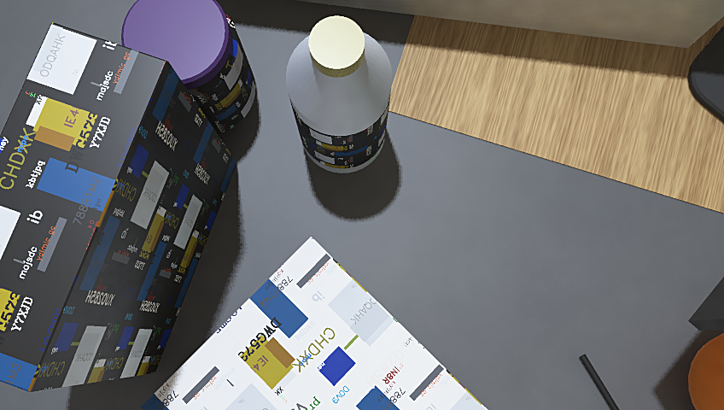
Is the bottle located at (340, 95) nearer than 20 cm to the camera or not?
No.
the camera and the box located at (100, 212) more than 20 cm apart?
Yes.
Would you say the point at (211, 67) lies more than 100 cm from where the camera is?
No.
depth from camera for the jar located at (196, 54)
Answer in cm.
Approx. 45.4 cm.
Distance of the point at (405, 397) from the lens? Answer in cm.
Approx. 49.1 cm.
Along the viewing direction, how far away is the point at (703, 135)? Answer in cm.
Approx. 55.9 cm.
